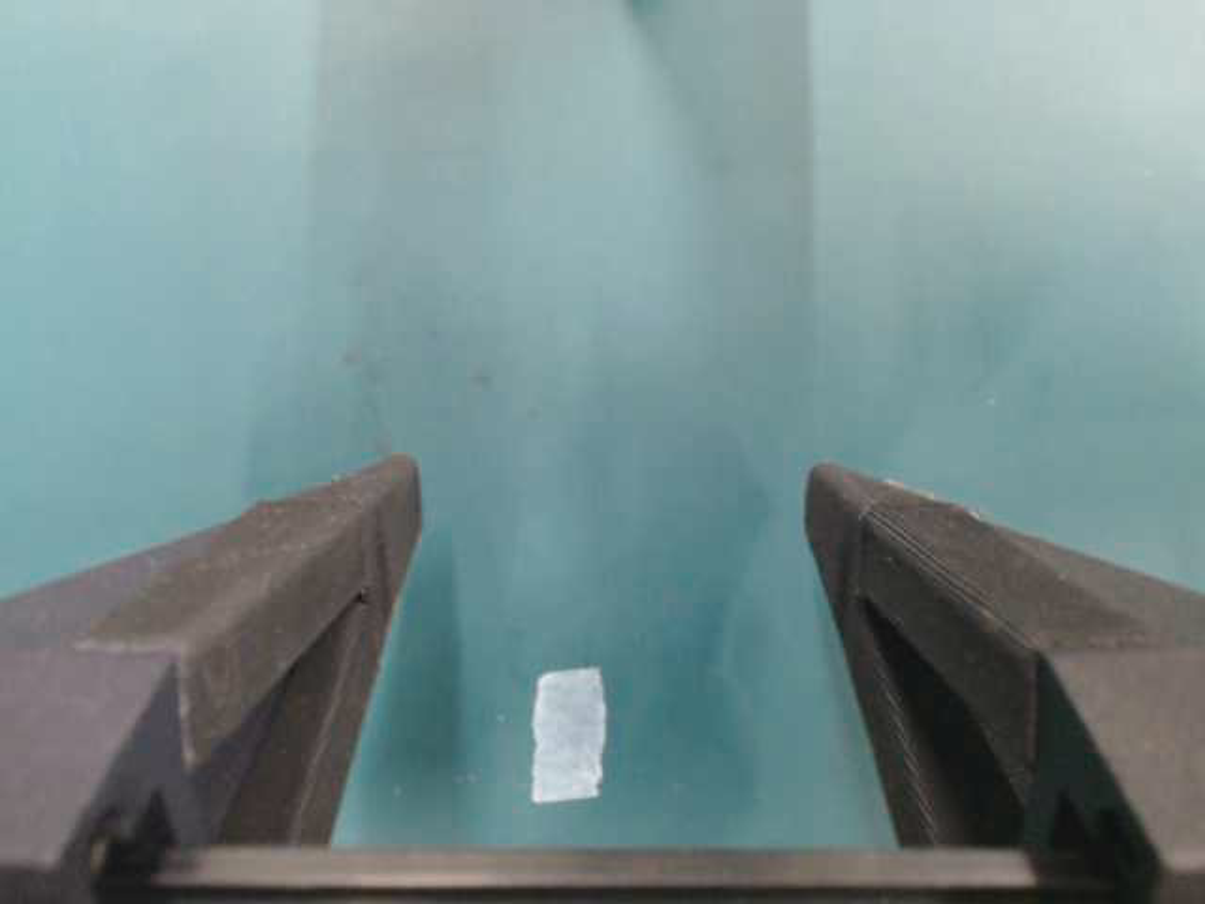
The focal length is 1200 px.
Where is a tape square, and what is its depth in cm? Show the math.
Position in the image: (569, 731)
Edge pixels: (569, 669), (569, 801)
Span in the image = 801 − 669 = 132 px
Real span ≈ 1.9 cm
Depth = focal length × real span ÷ span in the image = 1200 × 1.9 ÷ 132 = 17.3 cm
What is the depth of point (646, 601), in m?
0.176
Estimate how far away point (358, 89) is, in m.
0.183
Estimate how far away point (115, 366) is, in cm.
17.6
